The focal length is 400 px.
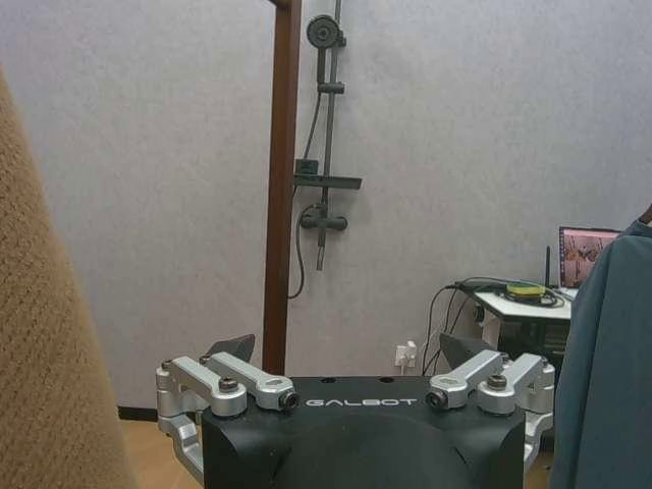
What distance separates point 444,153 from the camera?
5.432 ft

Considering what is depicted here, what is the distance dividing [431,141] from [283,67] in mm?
1017

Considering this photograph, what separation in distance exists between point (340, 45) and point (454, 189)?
0.75 metres

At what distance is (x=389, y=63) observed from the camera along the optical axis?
161.8 centimetres

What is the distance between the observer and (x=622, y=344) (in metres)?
0.76

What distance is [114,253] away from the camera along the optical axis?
1737mm

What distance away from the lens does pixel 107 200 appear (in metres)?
1.71

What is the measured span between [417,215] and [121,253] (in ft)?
4.21

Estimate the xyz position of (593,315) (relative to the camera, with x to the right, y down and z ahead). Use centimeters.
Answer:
(55.2, 13.5, 83.0)

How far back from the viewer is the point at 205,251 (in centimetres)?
172.5

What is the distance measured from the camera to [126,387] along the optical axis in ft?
5.94

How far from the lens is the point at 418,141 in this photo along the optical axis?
5.421 ft

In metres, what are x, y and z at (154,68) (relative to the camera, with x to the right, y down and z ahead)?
(-0.719, -0.750, 1.642)

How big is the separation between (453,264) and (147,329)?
1.37 metres

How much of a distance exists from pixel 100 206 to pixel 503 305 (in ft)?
5.40

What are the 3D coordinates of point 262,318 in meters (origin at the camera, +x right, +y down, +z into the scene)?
(-0.289, 0.297, 1.751)

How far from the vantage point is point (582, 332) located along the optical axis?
2.762 feet

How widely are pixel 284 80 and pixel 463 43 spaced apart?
1.15 metres
